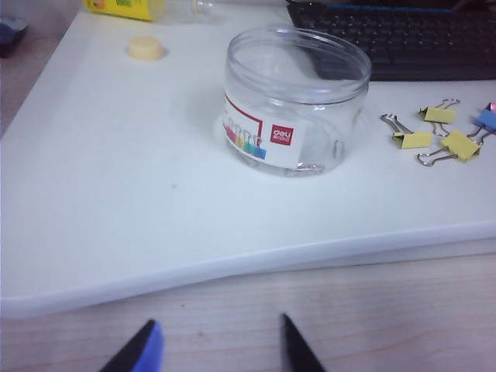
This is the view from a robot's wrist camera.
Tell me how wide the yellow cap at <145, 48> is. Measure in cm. Approximately 3.4 centimetres.
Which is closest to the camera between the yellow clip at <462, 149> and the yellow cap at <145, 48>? I'd say the yellow clip.
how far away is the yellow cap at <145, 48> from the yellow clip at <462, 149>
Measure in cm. Best guess: 30.3 centimetres.
